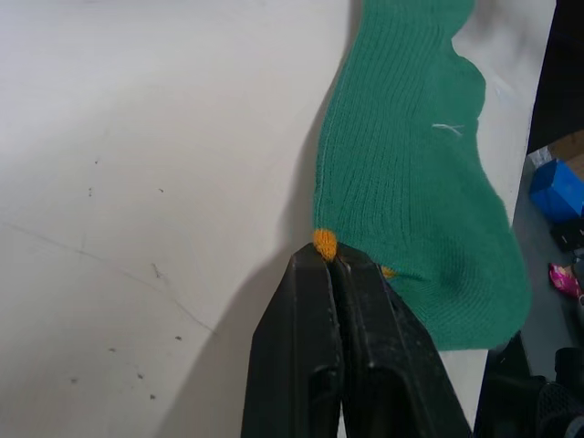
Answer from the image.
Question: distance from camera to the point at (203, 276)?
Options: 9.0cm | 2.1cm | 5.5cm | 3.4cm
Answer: 9.0cm

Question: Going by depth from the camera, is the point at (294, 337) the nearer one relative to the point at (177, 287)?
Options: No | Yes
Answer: Yes

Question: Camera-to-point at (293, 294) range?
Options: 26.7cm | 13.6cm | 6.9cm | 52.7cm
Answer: 6.9cm

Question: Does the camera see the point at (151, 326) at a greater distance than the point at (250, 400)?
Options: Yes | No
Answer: Yes

